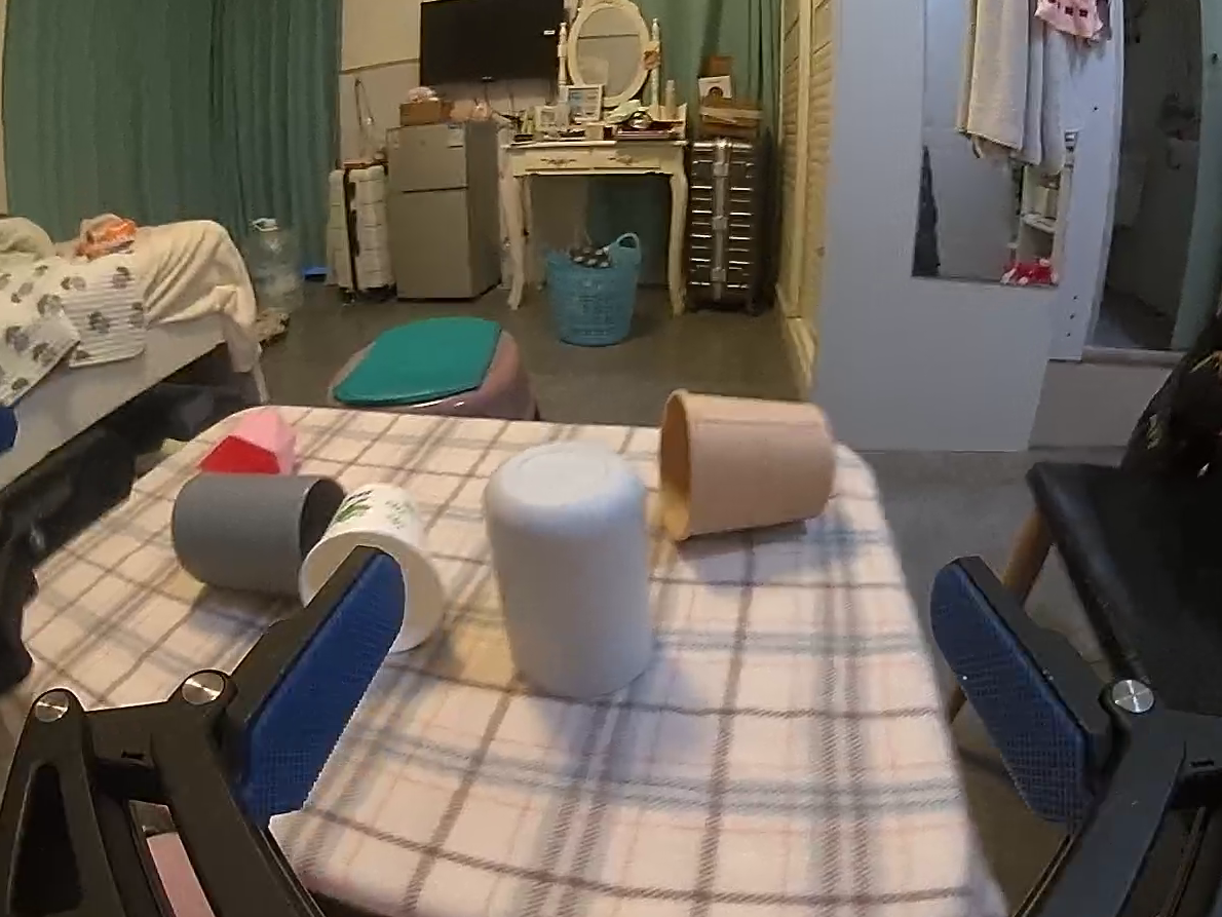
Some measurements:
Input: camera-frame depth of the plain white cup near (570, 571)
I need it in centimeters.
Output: Maybe 23.8 centimeters.
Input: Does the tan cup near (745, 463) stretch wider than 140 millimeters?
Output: no
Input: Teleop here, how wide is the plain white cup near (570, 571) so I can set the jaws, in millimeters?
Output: Looks like 64 millimeters.
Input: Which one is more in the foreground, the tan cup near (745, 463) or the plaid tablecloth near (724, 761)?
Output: Pretty sure it's the plaid tablecloth.
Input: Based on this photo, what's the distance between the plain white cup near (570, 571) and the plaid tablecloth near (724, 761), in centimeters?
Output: Just about 10.4 centimeters.
